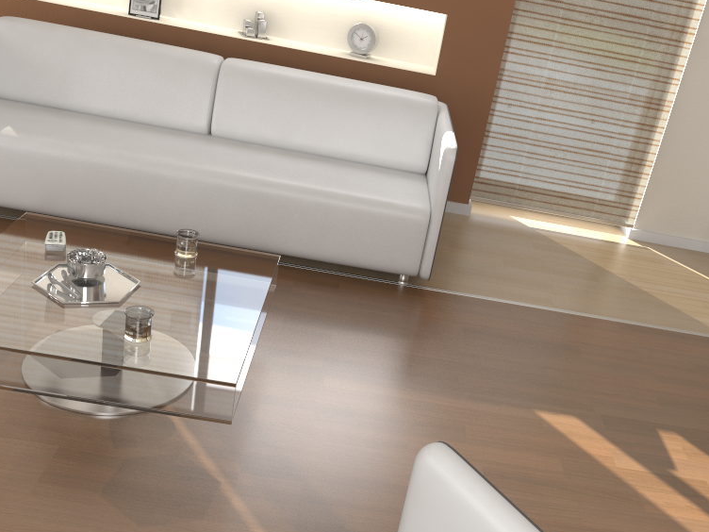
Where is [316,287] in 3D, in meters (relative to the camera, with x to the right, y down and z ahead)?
(-0.16, 0.09, 3.55)

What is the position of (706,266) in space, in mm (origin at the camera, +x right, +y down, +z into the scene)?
(1992, 1, 4637)

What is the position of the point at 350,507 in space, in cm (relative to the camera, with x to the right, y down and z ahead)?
(-1, 66, 228)

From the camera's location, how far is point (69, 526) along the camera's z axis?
2056 mm

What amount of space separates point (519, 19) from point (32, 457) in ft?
10.8

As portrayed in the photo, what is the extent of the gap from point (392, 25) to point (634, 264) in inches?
73.0

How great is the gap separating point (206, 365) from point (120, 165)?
1522 millimetres

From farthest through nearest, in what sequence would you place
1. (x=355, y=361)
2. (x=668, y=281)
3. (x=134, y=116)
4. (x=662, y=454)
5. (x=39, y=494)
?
(x=668, y=281)
(x=134, y=116)
(x=355, y=361)
(x=662, y=454)
(x=39, y=494)

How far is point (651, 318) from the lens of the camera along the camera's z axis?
151 inches

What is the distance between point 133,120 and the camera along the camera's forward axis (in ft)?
13.2

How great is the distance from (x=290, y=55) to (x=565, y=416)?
8.26ft

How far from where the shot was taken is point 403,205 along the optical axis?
11.6 feet

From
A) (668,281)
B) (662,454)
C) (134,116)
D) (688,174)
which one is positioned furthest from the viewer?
(688,174)

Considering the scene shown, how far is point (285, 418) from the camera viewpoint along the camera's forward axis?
262 cm

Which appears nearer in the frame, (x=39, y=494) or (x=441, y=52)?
(x=39, y=494)

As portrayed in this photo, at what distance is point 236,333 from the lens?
2.45m

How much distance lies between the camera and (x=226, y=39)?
4466mm

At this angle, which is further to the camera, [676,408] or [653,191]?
[653,191]

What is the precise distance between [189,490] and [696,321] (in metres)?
2.66

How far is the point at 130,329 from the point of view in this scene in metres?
2.31

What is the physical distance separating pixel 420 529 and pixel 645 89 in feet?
12.1

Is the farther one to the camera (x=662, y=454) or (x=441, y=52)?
(x=441, y=52)

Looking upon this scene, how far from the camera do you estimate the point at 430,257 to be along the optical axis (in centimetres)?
359
